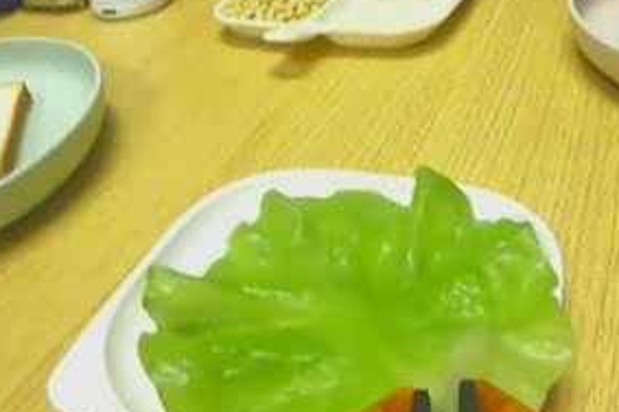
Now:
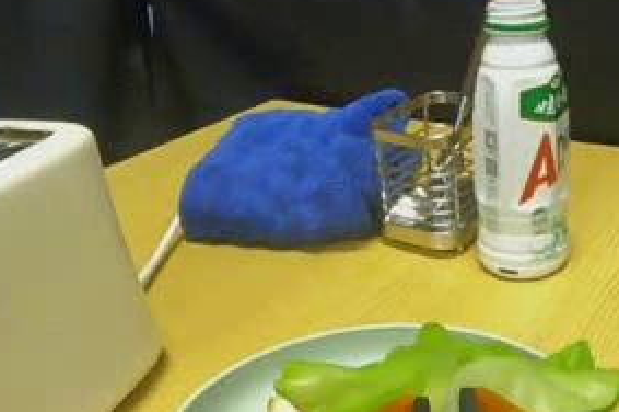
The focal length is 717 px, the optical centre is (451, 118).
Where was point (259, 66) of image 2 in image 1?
out of view
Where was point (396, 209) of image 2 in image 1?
out of view
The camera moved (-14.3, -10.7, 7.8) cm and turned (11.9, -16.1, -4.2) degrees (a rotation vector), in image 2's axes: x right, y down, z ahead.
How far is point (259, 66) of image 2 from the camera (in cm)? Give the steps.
In image 1: out of view, so can't triangulate
Depth ≈ 98.7 cm
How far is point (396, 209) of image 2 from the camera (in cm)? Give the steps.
In image 1: out of view, so can't triangulate
Depth ≈ 54.4 cm
